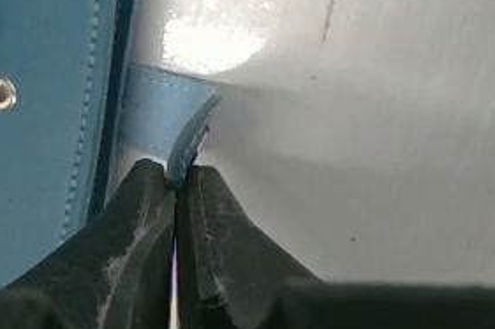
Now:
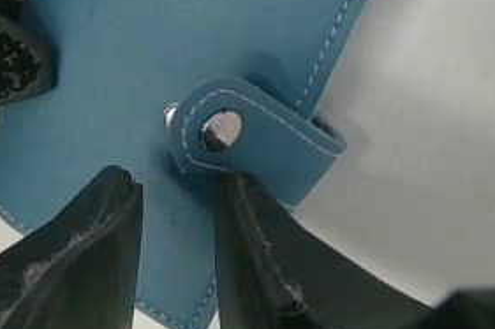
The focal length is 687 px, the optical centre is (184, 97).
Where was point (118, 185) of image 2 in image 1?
on the gripper
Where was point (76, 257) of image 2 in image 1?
on the gripper
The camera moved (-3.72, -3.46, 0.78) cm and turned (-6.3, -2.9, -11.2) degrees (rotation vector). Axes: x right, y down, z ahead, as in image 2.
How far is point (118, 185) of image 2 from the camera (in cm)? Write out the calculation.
In image 1: it moves with the camera, so can't triangulate
Estimated depth: about 12.4 cm
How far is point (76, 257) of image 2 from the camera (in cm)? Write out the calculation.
In image 1: it moves with the camera, so can't triangulate
Estimated depth: about 9.0 cm
